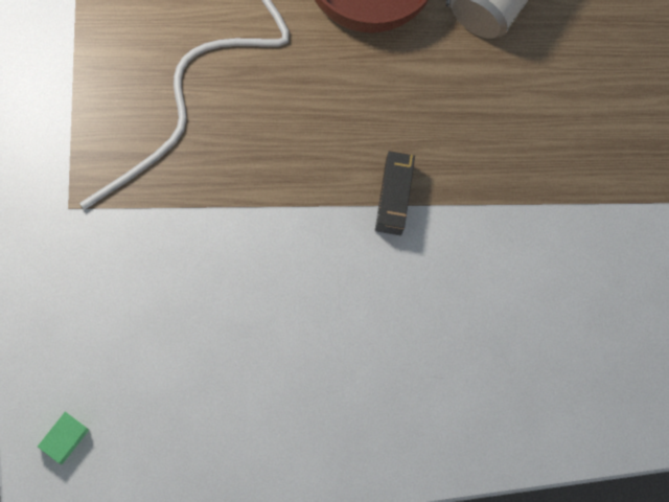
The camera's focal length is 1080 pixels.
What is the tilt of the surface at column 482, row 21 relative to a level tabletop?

90 degrees

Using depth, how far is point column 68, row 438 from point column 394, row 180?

31.2 cm

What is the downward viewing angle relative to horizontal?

74 degrees

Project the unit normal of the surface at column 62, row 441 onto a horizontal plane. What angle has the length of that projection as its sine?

0 degrees

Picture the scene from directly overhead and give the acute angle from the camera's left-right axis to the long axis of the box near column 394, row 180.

81 degrees

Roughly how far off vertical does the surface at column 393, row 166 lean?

90 degrees

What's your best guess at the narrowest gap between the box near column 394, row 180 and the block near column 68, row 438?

26.4 cm

